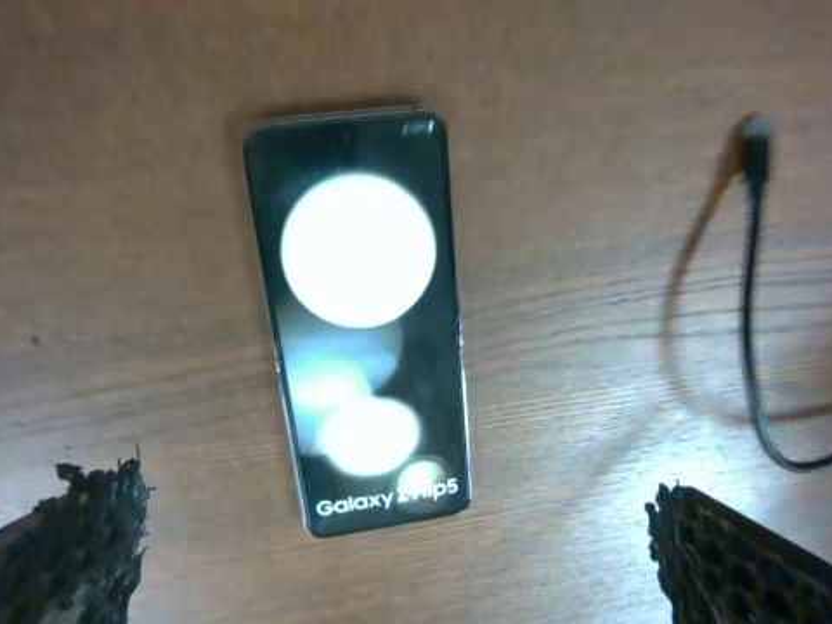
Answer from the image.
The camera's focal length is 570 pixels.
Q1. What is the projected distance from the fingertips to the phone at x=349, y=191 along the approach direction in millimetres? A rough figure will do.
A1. ~126 mm.

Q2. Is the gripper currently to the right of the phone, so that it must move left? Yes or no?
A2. Yes.

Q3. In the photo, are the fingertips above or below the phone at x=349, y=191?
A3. Below.

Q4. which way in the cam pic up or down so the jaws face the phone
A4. Up.

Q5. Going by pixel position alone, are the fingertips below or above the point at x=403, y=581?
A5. Above.

